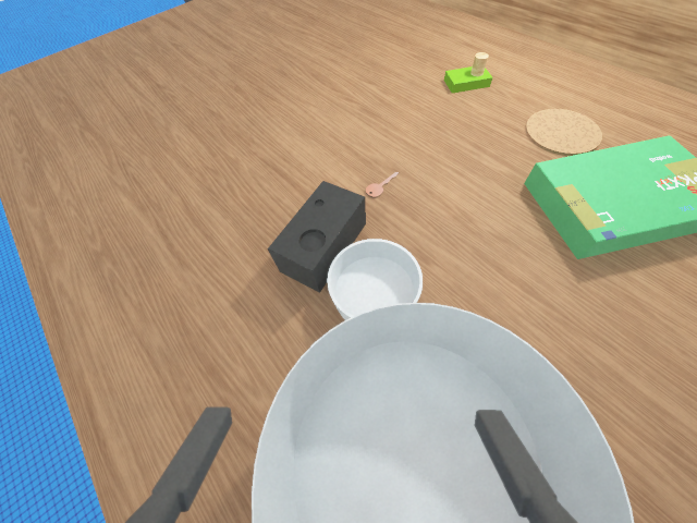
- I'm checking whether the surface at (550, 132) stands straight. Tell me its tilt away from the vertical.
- ~90 deg
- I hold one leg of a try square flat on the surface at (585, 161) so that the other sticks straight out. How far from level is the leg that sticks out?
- ~90 deg
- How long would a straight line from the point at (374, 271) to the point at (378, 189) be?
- ~12 centimetres
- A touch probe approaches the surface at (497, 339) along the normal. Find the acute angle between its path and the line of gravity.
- ~89 deg
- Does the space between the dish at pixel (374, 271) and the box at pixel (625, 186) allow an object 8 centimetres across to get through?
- yes
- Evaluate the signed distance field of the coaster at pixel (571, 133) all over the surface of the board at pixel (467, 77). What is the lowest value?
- ~9 centimetres
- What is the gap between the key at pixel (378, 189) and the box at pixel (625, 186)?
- ~16 centimetres
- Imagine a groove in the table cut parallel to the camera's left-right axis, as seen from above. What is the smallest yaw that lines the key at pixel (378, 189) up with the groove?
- ~42 deg
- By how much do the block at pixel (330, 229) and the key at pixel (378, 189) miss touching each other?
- ~4 centimetres
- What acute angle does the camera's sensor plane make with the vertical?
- ~59 deg
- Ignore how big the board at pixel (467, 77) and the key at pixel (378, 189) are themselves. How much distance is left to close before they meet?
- ~20 centimetres
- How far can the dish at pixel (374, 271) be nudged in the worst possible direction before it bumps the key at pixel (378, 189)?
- ~9 centimetres
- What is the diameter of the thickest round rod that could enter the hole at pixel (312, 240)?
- ~3 centimetres
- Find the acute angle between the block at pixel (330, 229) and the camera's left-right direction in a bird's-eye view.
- ~60 deg
